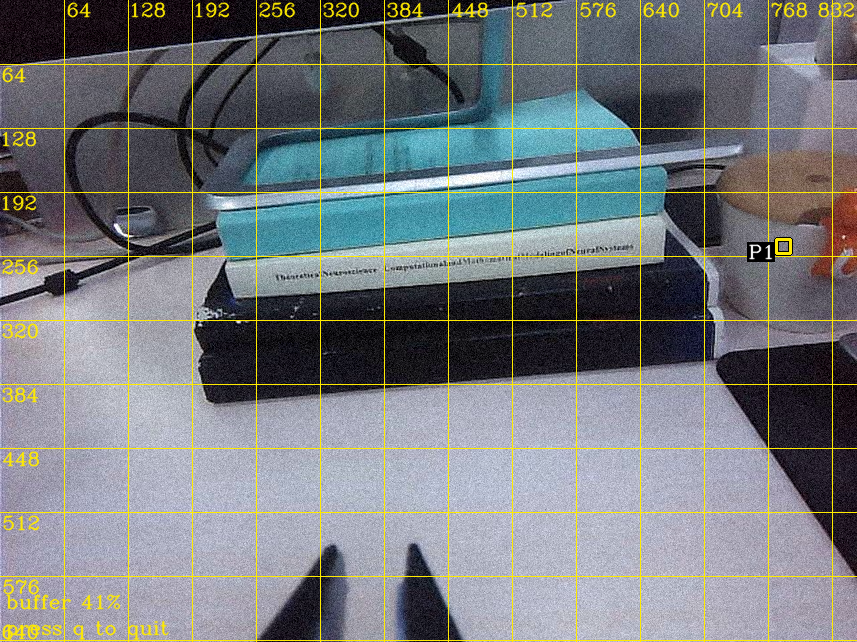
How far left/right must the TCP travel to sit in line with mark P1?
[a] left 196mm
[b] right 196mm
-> [b]
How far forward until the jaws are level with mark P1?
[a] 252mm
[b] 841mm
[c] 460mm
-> [a]
